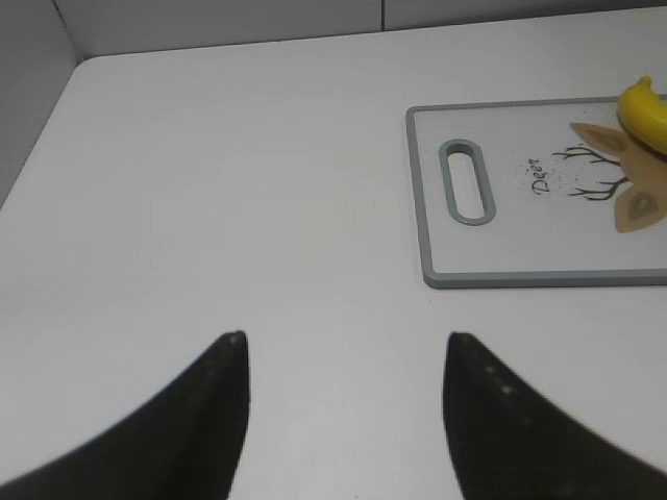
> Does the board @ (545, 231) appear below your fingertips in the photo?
No.
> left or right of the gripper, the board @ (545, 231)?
The answer is right.
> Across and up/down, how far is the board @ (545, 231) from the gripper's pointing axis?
Move the gripper 16.7 cm to the right and 7.2 cm down.
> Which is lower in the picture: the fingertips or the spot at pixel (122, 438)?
In the picture, the spot at pixel (122, 438) appears lower than the fingertips.
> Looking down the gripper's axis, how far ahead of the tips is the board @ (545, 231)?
The board @ (545, 231): 29.4 cm.
